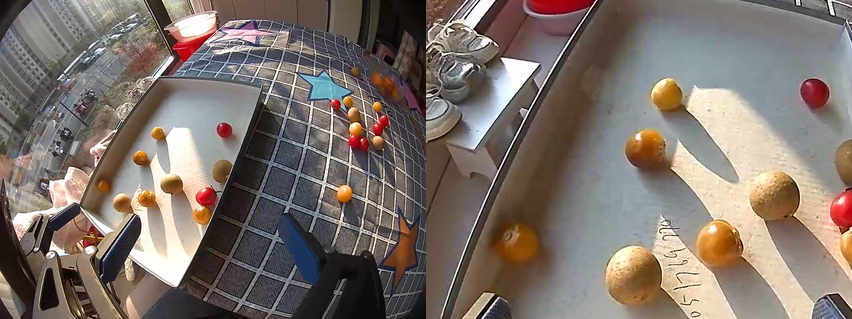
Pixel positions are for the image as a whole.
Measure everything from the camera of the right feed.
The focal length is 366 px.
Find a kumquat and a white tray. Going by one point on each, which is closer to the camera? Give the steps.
Kumquat: at (719, 243), depth ≈ 16.7 cm
White tray: at (562, 70), depth ≈ 21.7 cm
Comparison: 16.7 < 21.7
Closer: kumquat
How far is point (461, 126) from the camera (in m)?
0.712
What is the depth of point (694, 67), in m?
0.262
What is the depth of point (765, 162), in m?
0.216
